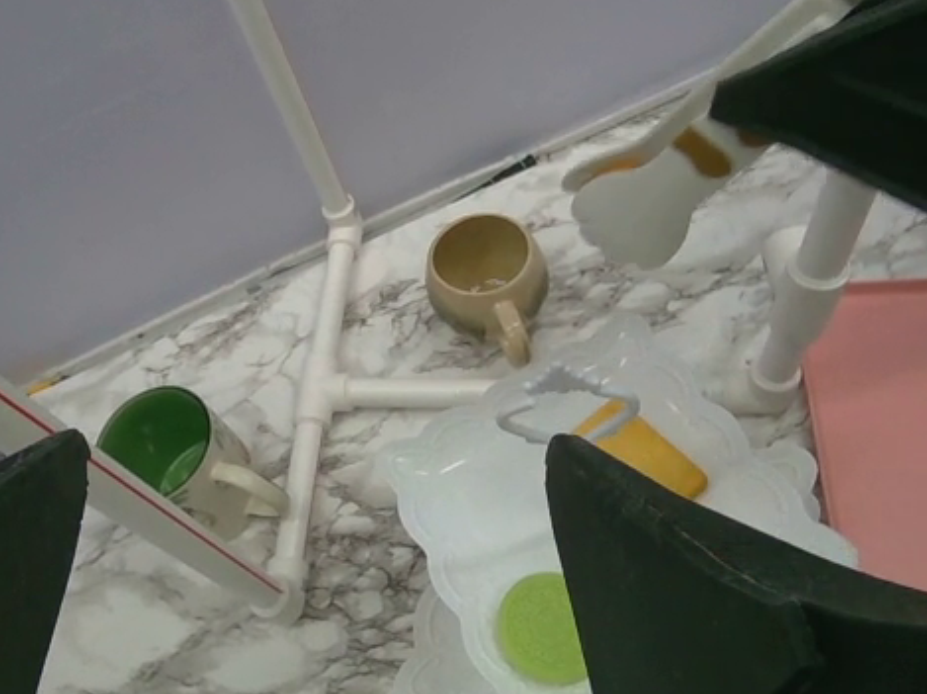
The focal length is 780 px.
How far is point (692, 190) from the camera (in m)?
0.288
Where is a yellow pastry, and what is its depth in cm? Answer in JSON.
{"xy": [635, 445], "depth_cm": 34.1}
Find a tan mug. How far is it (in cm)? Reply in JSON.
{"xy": [487, 263], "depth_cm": 68.1}
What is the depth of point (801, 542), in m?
0.299
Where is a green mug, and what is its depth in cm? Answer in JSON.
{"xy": [167, 435], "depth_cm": 65.4}
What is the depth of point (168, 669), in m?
0.623
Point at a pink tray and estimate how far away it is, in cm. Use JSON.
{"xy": [890, 370], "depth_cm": 57.7}
